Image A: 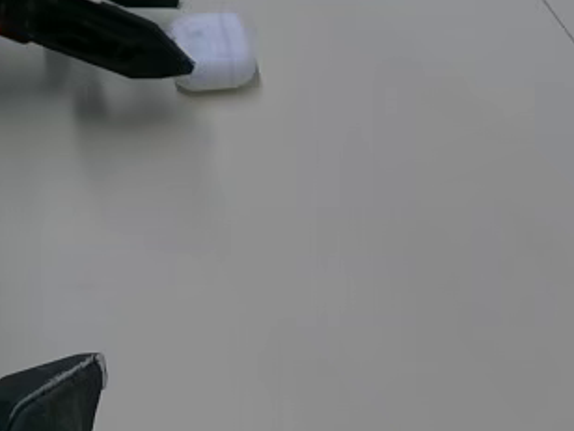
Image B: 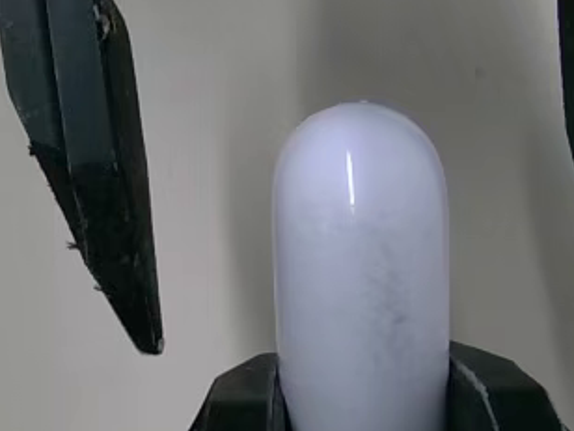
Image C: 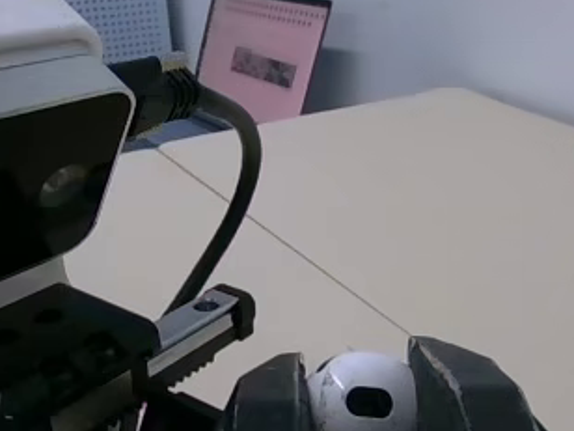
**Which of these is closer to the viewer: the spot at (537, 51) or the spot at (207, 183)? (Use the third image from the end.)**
spot at (207, 183)

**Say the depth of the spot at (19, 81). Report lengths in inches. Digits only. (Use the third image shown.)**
4.4

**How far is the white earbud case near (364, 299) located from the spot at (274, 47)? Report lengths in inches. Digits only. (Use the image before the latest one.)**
6.5

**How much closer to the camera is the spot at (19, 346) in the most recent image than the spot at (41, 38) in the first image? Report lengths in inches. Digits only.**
7.6

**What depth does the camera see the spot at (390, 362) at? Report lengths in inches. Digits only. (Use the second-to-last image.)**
3.1

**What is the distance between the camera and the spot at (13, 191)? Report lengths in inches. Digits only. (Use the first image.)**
13.0

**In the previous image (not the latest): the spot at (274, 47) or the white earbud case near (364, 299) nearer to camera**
white earbud case near (364, 299)

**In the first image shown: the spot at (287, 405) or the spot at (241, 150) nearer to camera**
spot at (287, 405)

